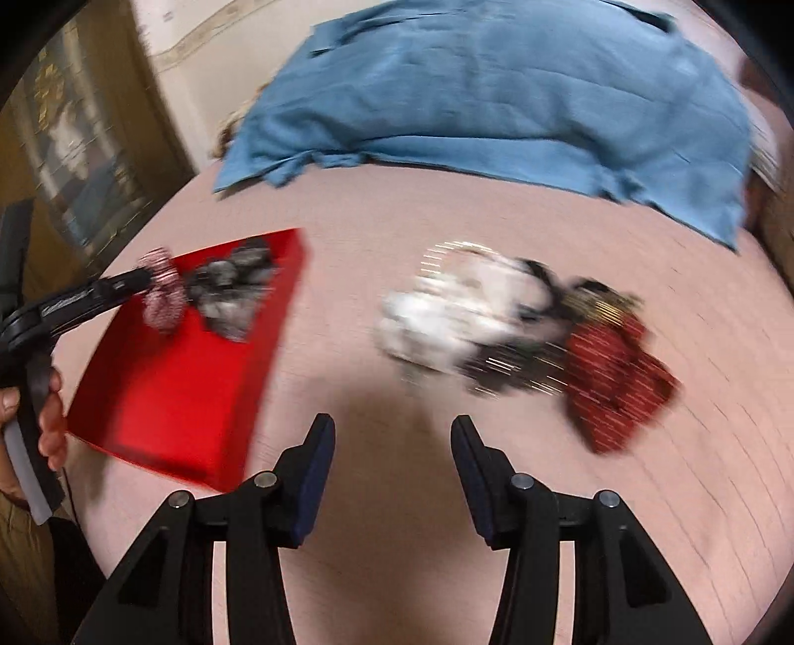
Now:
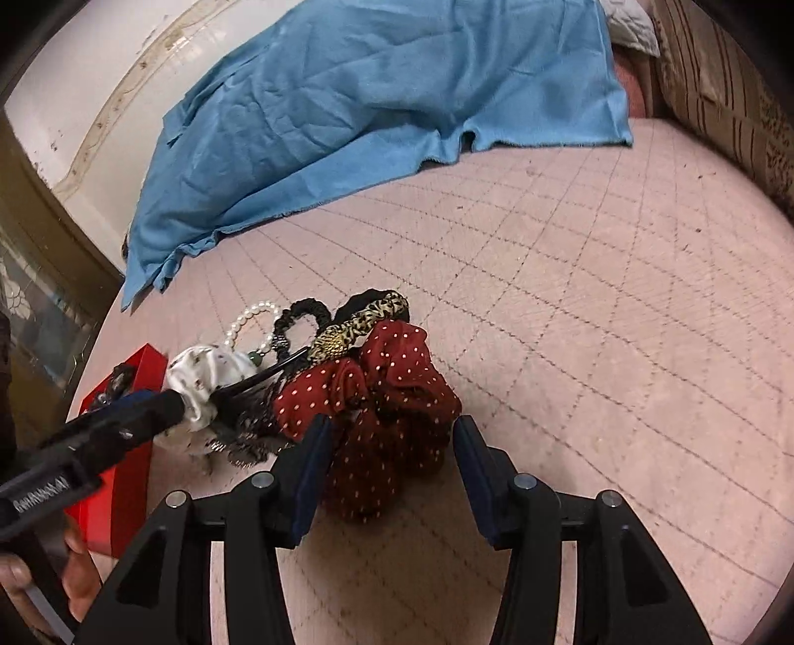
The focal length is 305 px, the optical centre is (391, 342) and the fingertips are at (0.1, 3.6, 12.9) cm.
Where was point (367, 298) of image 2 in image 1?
[594, 287]
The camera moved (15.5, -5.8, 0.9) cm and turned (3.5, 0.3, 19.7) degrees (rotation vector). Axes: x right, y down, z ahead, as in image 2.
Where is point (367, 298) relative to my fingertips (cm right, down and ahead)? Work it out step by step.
Match in image 1: (594, 287)
Lens distortion: too large to triangulate
Depth ≈ 20.2 cm
Right of the camera = (x - centre x) * depth / focal length = (367 - 391) * 20.2 / 305 = -1.6 cm
Down from the camera = (y - centre y) * depth / focal length = (298 - 342) * 20.2 / 305 = -2.9 cm
Offset = (right, down, depth) - fingertips = (-1.6, -2.9, 20.2) - (0.1, 3.6, 12.9) = (-1.7, -6.5, 7.3) cm
Is that point where the fingertips would close? no
